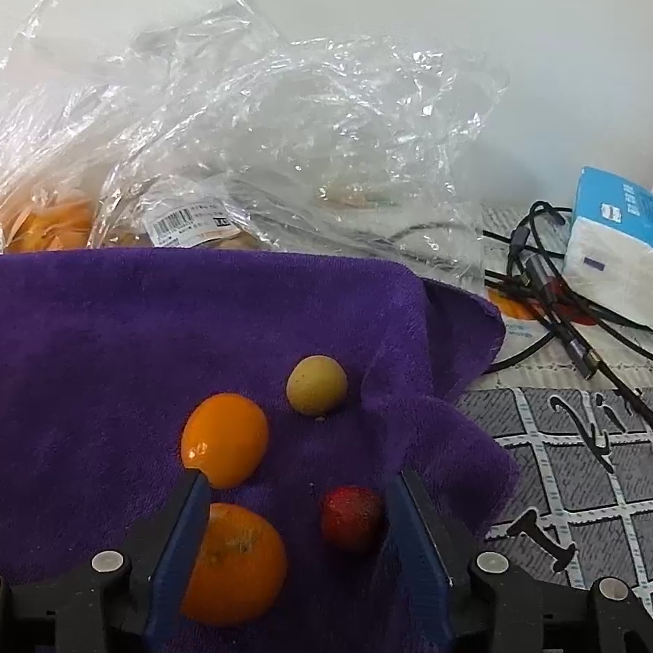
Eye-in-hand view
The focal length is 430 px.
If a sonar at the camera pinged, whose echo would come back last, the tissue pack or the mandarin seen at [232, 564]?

the tissue pack

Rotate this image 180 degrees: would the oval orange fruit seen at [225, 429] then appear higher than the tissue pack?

yes

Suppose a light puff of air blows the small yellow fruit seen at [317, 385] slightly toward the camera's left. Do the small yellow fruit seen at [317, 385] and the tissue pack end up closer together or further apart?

further apart

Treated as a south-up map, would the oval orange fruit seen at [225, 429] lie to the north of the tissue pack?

yes

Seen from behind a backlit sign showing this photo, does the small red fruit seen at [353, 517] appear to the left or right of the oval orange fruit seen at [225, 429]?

left

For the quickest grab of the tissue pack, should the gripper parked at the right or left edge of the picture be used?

right

